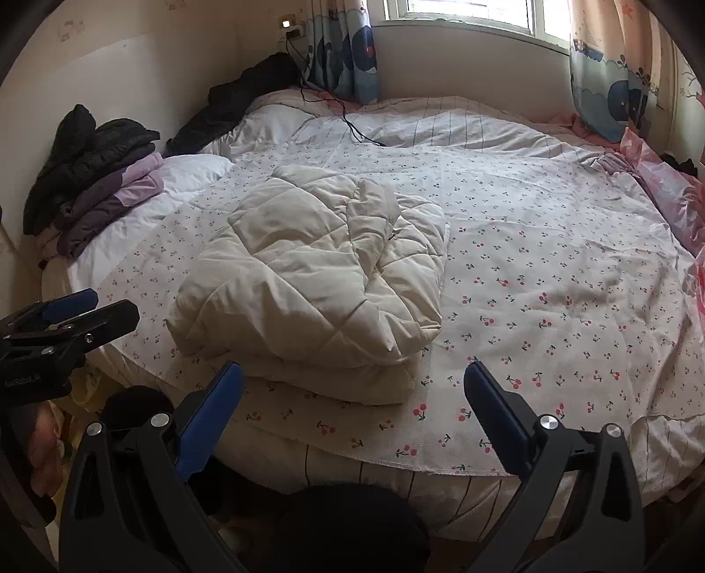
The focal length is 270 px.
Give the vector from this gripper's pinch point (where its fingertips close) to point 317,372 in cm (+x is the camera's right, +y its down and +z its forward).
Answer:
(-3.0, 3.9, 10.2)

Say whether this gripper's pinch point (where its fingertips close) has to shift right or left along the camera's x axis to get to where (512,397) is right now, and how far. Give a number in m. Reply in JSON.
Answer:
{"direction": "right", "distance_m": 0.055}

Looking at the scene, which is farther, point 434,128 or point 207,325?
point 434,128

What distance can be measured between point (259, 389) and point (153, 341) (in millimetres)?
198

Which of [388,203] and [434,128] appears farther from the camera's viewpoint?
[434,128]

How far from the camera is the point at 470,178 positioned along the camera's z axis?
20.54 inches

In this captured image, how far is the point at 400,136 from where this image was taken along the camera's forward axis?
684 mm

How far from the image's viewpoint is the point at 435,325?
236 millimetres

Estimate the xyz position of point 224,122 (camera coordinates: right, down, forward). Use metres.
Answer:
(-0.433, -0.566, 0.731)

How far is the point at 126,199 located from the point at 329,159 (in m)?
0.520

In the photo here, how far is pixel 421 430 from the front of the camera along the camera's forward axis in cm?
21.8

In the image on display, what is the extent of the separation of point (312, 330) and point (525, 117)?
1183 mm

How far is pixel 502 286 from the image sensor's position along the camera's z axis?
0.325 m

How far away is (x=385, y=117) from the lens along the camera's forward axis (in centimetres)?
76.2

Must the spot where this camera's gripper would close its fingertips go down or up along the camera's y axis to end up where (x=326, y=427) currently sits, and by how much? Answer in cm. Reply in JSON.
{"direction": "down", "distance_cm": 9.6}

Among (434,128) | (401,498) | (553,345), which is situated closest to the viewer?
(401,498)

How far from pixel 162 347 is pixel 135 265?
251 mm

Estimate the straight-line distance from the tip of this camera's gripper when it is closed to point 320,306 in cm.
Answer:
7.5

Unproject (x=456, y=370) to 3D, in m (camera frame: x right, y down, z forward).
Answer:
(0.110, 0.088, 0.258)

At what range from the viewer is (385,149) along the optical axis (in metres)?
0.665

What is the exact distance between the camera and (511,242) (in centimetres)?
38.5

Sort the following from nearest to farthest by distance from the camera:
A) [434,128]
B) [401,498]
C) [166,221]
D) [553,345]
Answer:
[401,498], [553,345], [166,221], [434,128]

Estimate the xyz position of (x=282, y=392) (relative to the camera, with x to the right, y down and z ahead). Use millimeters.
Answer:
(-70, 108, 257)

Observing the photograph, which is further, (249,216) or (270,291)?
(249,216)

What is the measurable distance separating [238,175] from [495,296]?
0.665 meters

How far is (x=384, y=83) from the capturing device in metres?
0.867

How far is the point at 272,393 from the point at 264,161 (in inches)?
25.46
